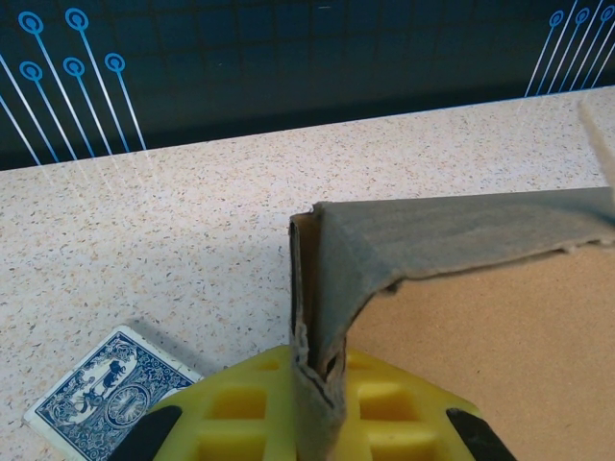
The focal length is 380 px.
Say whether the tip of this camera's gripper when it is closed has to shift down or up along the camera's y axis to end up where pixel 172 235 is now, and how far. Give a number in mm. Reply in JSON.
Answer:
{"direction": "up", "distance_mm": 29}

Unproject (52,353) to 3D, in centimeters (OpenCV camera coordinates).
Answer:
(-16.2, 7.9, 23.5)

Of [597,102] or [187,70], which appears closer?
[187,70]

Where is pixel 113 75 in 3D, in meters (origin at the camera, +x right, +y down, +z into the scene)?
(-0.190, -0.152, 0.364)

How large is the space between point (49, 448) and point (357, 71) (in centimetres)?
42.3

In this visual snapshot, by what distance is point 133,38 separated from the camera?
1.140 feet

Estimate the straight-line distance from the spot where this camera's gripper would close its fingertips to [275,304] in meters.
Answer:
0.17

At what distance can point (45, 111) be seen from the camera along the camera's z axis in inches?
14.53

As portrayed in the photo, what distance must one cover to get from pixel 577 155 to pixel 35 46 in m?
0.54

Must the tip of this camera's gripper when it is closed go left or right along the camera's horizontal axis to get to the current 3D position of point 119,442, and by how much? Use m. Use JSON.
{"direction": "left", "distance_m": 0.029}

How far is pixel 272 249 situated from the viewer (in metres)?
0.30

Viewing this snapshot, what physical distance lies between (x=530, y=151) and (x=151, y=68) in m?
0.40

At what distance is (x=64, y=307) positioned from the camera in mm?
260

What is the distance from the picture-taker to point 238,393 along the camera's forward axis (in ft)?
0.23

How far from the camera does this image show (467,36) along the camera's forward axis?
0.43m

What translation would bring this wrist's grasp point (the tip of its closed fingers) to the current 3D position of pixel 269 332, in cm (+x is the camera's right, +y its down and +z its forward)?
(-2.6, 3.3, 15.3)

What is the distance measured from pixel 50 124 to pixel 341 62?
31.2 centimetres

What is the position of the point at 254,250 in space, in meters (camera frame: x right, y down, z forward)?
(-0.042, 0.016, 0.297)

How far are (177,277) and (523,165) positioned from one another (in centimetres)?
34.6

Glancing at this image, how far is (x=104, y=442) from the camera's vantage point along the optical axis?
0.598ft

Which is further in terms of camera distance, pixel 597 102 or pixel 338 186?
pixel 597 102

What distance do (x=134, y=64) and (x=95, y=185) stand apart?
12.4cm

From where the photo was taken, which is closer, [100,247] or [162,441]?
[162,441]

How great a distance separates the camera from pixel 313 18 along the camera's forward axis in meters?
0.38

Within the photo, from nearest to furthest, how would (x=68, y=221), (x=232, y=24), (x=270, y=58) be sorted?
(x=68, y=221) → (x=232, y=24) → (x=270, y=58)

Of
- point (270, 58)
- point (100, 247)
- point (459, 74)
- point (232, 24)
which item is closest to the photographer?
point (100, 247)

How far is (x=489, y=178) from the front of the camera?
36.2cm
